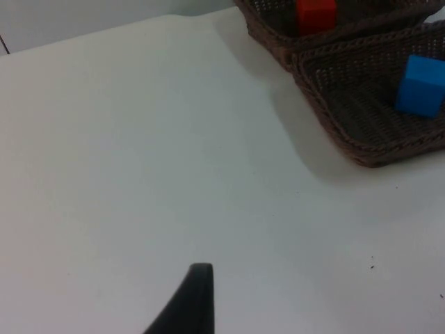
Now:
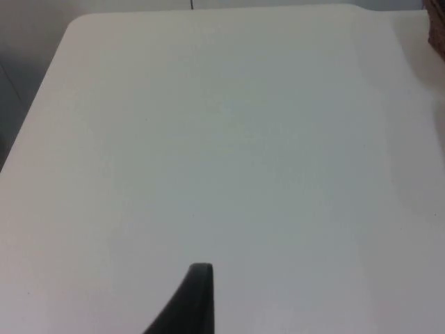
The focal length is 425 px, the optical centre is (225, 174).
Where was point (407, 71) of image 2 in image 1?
[238, 67]
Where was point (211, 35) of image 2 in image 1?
[36, 76]
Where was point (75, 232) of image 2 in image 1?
out of view
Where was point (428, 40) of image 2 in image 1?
[249, 33]
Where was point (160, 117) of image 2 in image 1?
[2, 178]
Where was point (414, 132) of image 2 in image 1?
[259, 122]
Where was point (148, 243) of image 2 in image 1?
[25, 324]
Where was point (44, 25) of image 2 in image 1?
out of view
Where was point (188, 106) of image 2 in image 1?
[30, 158]
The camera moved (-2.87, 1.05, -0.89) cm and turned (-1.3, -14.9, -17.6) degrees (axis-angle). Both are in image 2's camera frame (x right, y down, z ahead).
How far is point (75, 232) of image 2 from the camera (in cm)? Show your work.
Match in image 1: out of view, so can't triangulate
Depth: about 47.1 cm
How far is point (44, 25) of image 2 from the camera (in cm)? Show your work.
Match in image 1: out of view, so can't triangulate
Depth: about 77.9 cm
